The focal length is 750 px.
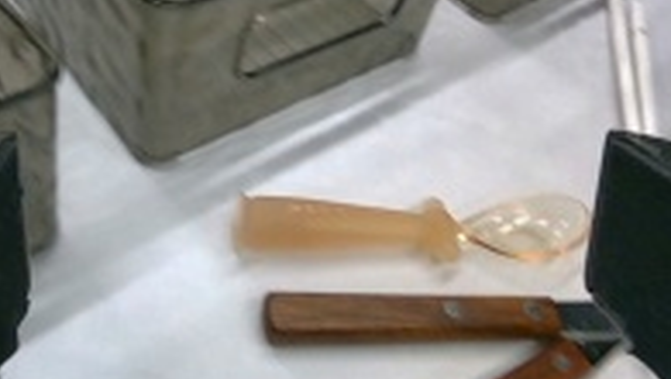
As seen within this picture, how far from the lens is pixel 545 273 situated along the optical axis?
284 mm

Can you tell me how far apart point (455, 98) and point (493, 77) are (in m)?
0.027

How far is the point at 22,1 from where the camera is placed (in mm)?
299

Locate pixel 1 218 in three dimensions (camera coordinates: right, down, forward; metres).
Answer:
(-0.040, 0.004, 0.086)

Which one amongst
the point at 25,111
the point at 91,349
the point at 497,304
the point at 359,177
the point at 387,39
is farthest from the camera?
the point at 387,39

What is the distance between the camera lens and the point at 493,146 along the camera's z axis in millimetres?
321

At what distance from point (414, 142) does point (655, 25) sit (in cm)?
18.2

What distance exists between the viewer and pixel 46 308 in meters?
0.227

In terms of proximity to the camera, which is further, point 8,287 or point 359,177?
point 359,177

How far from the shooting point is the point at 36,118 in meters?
0.189

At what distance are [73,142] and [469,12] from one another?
21.1 centimetres

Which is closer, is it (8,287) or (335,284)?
(8,287)

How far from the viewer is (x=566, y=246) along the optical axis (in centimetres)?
29.5

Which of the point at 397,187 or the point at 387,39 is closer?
the point at 397,187

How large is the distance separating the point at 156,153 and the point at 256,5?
6.7 cm

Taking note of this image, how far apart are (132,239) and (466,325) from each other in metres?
0.113

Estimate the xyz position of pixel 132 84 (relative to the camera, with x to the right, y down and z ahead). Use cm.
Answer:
(-6.9, -3.6, 24.7)

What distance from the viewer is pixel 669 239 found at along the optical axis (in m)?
0.089

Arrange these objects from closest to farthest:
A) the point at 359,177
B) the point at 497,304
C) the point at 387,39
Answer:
the point at 497,304 < the point at 359,177 < the point at 387,39

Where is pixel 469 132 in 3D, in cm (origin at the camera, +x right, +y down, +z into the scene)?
(5.6, -2.5, 32.3)

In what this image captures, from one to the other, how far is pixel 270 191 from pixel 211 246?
0.034 m

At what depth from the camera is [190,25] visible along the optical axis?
22.5 cm

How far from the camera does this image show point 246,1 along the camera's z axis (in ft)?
0.766
